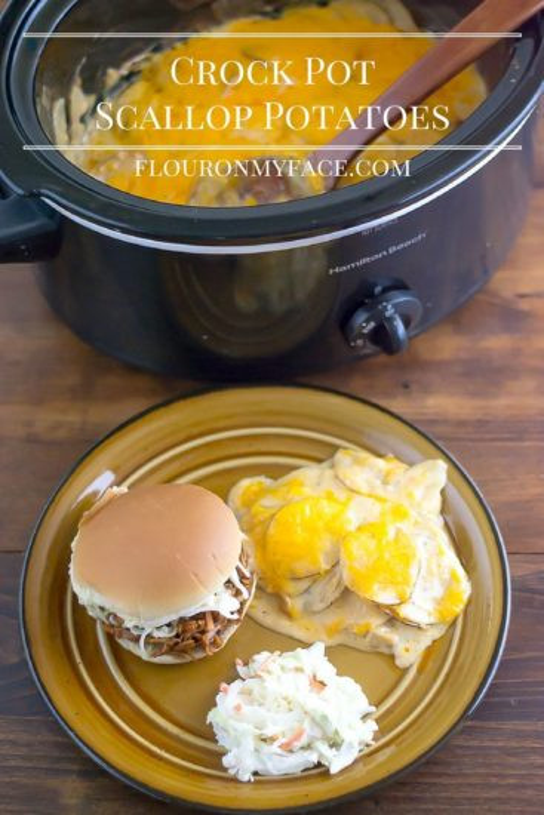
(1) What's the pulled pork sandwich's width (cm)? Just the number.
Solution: 10.1
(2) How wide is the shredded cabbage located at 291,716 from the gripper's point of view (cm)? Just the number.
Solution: 8.8
